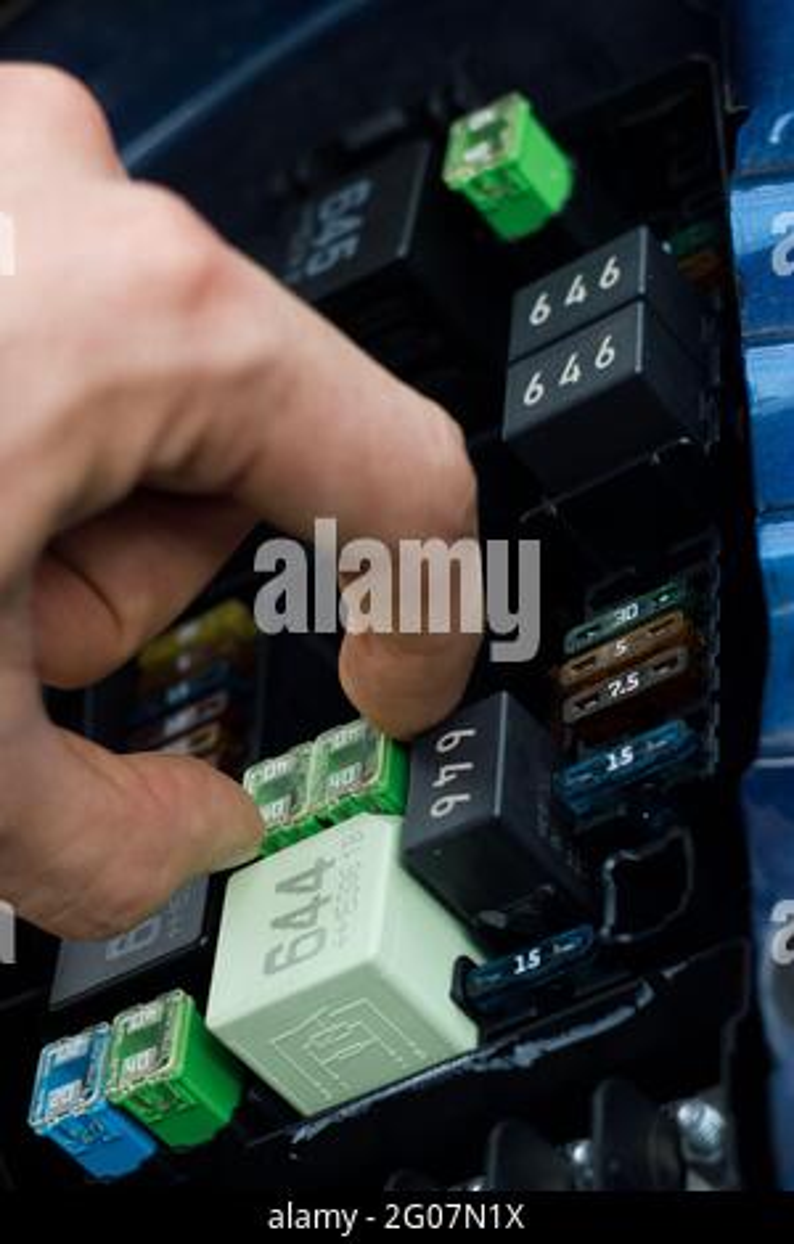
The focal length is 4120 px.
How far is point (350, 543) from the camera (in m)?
0.448
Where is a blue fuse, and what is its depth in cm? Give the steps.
Pixel: (86, 1107)
Edge pixels: (54, 1041), (117, 1176)
Size in pixels = sqrt((117 - 54)^2 + (1176 - 1041)^2) = 149 px
Actual size ≈ 1.8 cm
Depth = focal length * actual size / size in pixels = 4120 * 1.8 / 149 = 49.8 cm
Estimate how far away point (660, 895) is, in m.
0.473
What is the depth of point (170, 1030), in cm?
49.2
